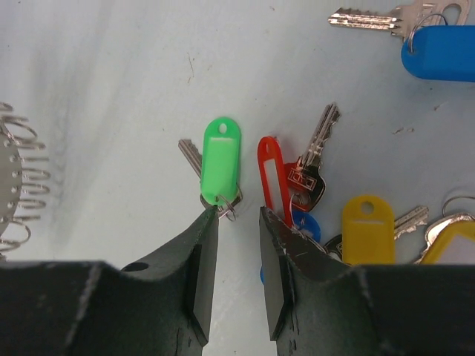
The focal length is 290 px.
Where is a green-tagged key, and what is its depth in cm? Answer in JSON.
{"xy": [221, 159], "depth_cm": 16.2}
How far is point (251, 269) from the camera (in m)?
0.163
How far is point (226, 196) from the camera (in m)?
0.162
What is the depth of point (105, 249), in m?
0.216
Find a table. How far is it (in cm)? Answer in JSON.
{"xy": [97, 97], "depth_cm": 20.8}
